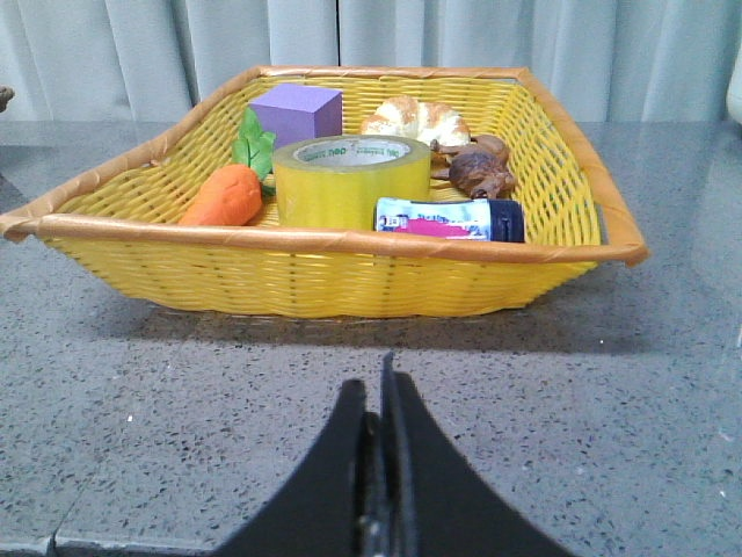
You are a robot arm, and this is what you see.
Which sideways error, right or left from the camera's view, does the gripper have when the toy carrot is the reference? Right.
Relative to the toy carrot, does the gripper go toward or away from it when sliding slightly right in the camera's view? Away from.
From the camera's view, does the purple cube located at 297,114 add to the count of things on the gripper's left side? Yes.
